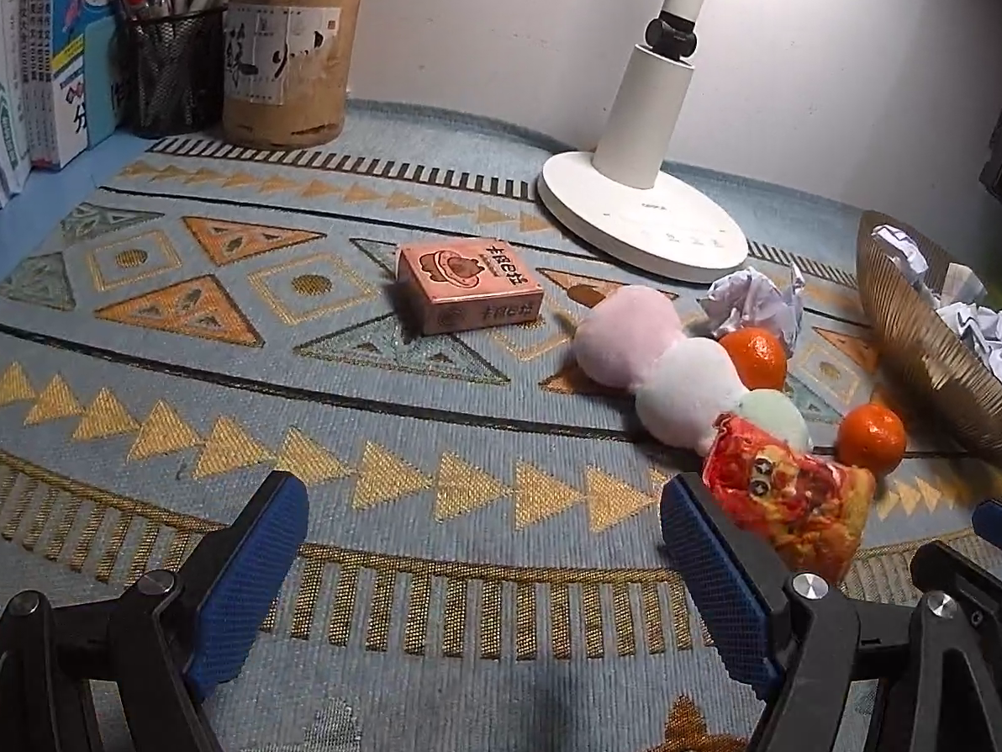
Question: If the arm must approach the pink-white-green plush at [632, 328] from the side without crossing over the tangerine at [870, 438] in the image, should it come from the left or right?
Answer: left

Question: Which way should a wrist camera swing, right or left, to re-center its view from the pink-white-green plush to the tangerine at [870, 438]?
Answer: right

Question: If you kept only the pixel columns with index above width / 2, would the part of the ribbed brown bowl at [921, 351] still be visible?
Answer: yes

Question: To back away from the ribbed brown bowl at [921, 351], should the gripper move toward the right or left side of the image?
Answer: left

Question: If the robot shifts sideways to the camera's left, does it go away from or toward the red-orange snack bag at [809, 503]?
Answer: away from

